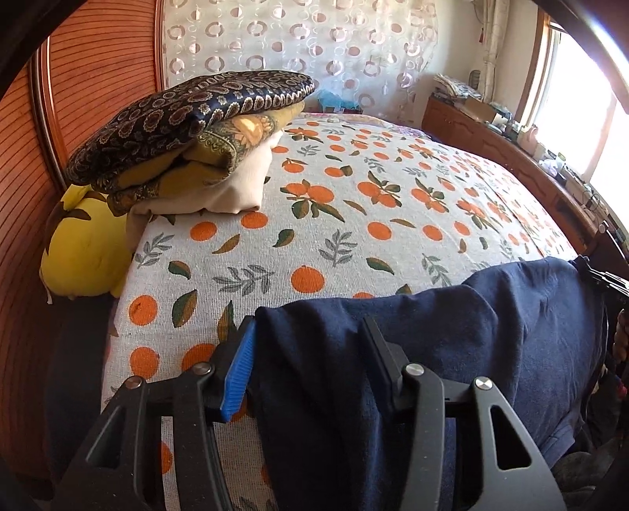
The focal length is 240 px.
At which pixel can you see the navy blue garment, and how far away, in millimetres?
(451, 353), 102 millimeters

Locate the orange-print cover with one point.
(354, 219)

